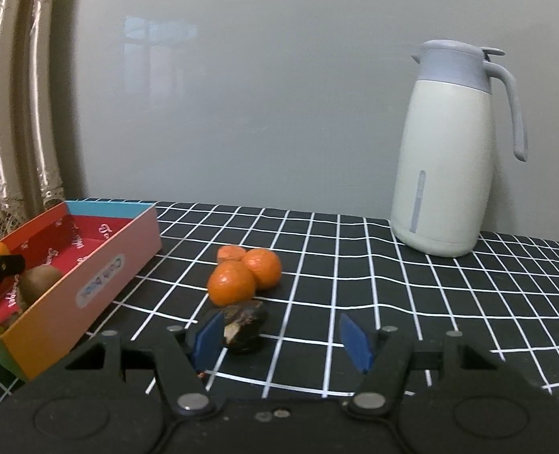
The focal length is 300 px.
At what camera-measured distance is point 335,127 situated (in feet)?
1.46

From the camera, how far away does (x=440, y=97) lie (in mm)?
282

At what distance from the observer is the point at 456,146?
0.29m

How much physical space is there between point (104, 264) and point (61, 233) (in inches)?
7.33

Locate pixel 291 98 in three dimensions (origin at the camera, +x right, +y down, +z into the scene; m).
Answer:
(0.019, -0.204, 0.442)

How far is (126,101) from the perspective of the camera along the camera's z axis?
19.83 inches

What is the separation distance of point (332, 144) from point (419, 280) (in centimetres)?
25.5

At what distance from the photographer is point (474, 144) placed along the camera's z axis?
11.01 inches

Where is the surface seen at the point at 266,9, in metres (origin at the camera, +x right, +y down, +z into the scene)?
(-0.021, -0.353, 0.388)

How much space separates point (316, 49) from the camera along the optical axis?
1.317 ft

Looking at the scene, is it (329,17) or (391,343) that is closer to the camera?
(391,343)

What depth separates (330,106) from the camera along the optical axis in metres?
0.43

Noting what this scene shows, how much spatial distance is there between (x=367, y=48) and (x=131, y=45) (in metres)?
0.44

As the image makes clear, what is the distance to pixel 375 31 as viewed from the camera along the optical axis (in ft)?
1.21

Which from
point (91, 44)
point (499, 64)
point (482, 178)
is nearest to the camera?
point (482, 178)

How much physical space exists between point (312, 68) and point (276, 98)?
0.250 feet

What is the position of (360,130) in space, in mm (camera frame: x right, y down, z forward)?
(124, -150, 436)

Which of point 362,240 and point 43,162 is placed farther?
point 43,162

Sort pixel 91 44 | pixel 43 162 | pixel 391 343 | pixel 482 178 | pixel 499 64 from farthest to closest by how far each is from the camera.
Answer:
pixel 43 162 → pixel 91 44 → pixel 499 64 → pixel 482 178 → pixel 391 343

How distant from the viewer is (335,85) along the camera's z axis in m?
0.42

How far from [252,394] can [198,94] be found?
46.9cm

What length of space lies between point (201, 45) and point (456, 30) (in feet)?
1.38
